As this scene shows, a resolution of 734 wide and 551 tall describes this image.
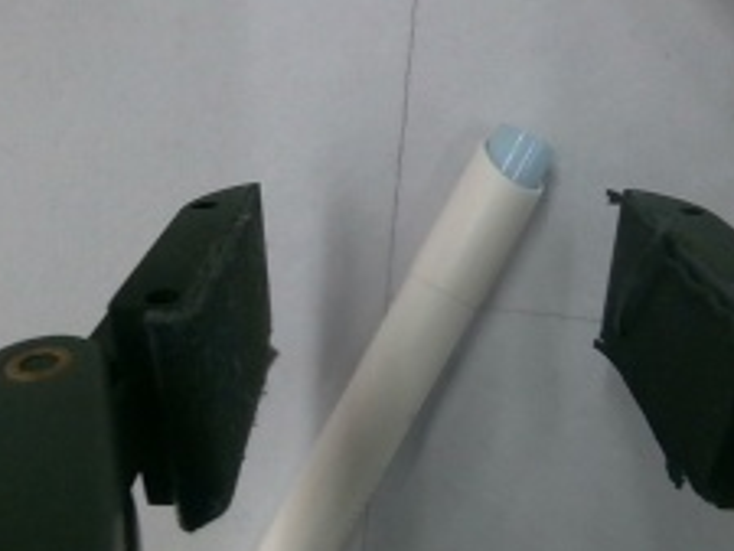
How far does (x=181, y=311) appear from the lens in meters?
0.075

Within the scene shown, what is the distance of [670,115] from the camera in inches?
4.57

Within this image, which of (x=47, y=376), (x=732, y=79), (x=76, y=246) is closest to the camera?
(x=47, y=376)

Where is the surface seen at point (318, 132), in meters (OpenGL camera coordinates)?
(-0.009, 0.025, -0.126)

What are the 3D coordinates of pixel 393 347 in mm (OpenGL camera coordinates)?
(4, -12, -115)

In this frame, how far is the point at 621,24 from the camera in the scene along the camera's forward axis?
0.117m

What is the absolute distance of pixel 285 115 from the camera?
127mm

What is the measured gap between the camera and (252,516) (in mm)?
132

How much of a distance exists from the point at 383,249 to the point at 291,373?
0.028 meters

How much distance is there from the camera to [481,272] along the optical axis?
0.114 meters

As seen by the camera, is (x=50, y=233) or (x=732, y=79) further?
(x=50, y=233)

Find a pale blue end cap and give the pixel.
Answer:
(520, 154)

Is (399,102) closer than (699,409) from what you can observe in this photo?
No

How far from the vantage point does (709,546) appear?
0.385 feet

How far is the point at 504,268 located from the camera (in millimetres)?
122

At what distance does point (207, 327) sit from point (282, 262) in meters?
0.051

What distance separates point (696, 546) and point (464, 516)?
4.0 cm

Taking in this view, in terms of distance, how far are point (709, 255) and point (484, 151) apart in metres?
0.041
